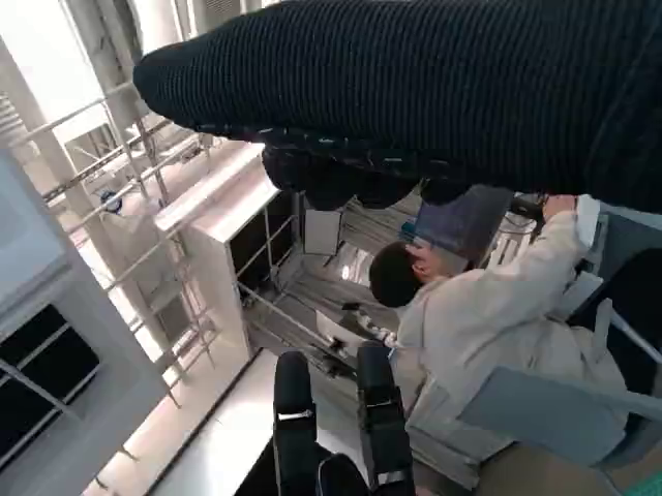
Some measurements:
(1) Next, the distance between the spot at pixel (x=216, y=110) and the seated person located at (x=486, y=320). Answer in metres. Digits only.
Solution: 0.936
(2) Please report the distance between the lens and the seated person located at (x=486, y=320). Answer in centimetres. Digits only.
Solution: 92.2
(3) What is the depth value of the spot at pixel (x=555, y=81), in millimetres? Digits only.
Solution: 60
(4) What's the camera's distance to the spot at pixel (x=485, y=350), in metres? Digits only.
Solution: 0.942
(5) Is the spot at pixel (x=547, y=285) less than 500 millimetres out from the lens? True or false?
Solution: False.
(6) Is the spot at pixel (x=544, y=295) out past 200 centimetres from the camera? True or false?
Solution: False.
